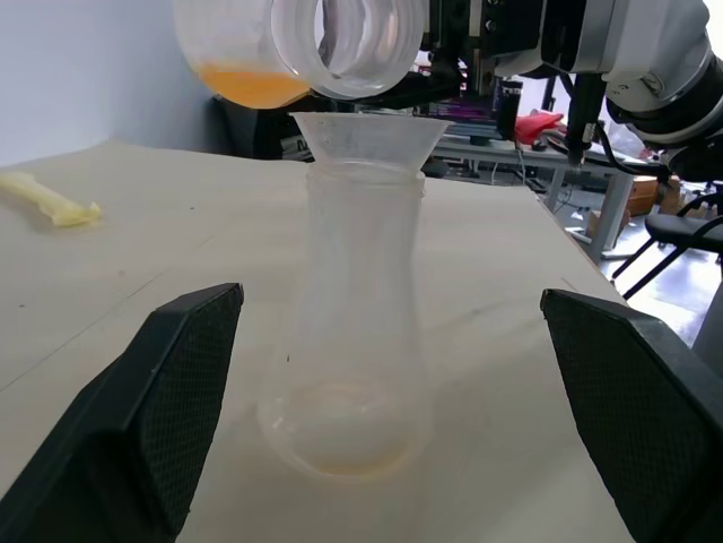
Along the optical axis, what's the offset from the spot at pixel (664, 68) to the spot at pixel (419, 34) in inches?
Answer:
Approximately -2.8 inches
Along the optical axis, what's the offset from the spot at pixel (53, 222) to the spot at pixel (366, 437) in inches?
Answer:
Approximately -8.3 inches
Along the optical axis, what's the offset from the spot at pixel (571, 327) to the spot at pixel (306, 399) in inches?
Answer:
Approximately 5.5 inches
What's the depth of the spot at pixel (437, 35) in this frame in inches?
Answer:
Approximately 7.9 inches
